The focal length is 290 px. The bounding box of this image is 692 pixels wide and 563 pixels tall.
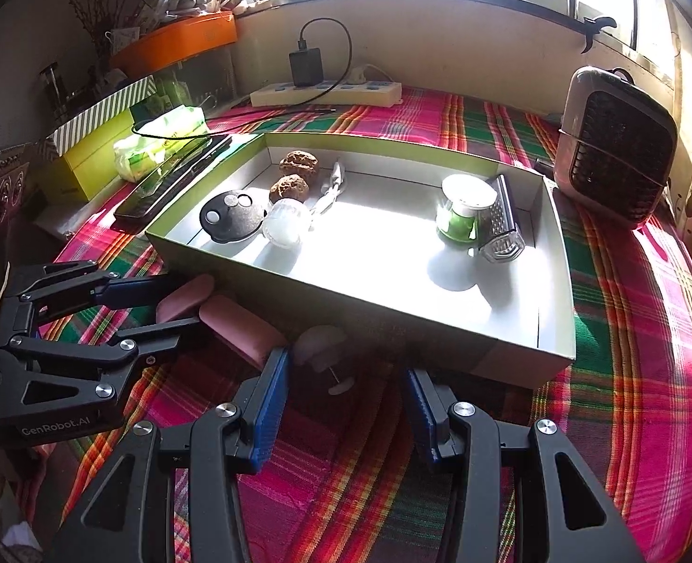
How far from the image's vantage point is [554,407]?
0.104 metres

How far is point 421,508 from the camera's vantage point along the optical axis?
0.286 feet

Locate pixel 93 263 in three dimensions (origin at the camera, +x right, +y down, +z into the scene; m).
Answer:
(-0.162, -0.012, 0.133)

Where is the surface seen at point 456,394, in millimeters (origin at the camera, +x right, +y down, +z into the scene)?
(50, 51, 117)

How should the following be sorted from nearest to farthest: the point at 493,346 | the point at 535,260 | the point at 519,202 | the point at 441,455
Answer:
the point at 441,455 → the point at 493,346 → the point at 535,260 → the point at 519,202

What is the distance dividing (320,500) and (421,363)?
0.233ft

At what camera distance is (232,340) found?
120mm

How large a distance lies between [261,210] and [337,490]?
177 mm

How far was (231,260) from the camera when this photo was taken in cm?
12.7

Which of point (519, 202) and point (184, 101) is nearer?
point (519, 202)

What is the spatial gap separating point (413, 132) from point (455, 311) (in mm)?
231

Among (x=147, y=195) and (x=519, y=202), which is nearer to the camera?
(x=519, y=202)

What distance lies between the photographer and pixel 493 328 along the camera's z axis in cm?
13.4

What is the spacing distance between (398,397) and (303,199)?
0.144m

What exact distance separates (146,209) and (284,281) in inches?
8.20

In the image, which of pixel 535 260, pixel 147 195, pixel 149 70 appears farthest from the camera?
pixel 149 70

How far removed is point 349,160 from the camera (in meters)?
0.224

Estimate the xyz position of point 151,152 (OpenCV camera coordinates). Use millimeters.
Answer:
(-250, -167, 284)

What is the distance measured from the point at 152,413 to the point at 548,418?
20.0 centimetres

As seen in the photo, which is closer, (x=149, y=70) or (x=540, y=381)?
(x=540, y=381)

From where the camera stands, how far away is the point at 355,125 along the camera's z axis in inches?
12.07

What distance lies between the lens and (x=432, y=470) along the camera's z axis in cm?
6.5

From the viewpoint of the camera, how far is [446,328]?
0.102m
